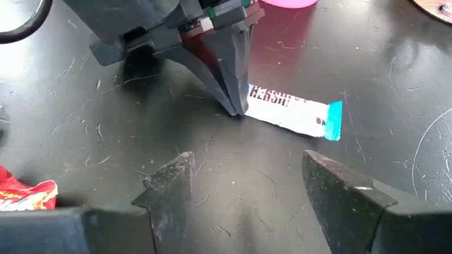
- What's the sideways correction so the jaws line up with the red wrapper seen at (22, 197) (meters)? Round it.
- Left: 0.13 meters
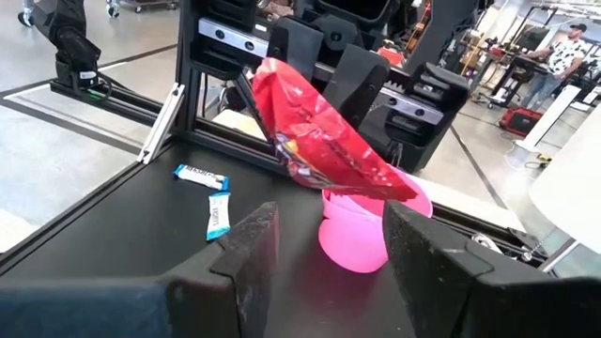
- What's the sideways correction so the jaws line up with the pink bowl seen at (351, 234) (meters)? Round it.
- Right: 0.06 meters
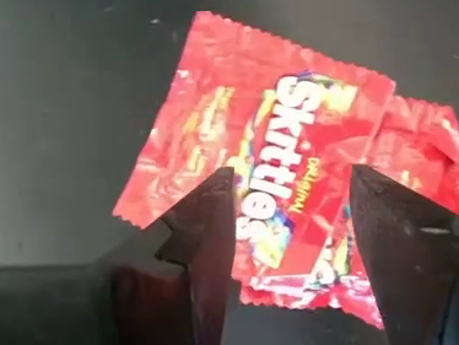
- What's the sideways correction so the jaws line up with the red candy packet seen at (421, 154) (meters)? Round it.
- Right: 0.05 meters
